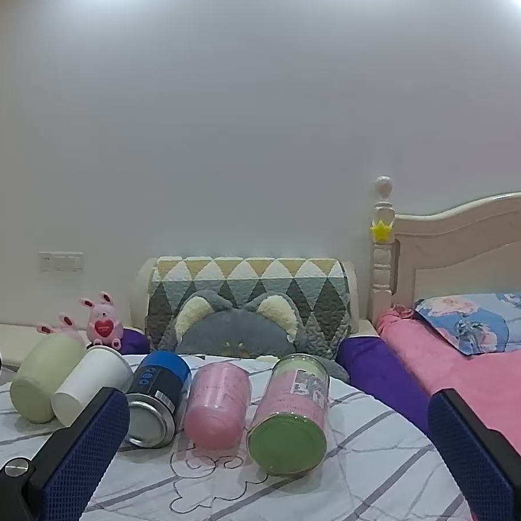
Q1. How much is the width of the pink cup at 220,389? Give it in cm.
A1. 5.4 cm

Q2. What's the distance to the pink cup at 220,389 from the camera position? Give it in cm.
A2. 31.8 cm

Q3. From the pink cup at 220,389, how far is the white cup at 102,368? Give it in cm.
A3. 13.8 cm

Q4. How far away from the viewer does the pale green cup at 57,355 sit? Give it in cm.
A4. 35.1 cm

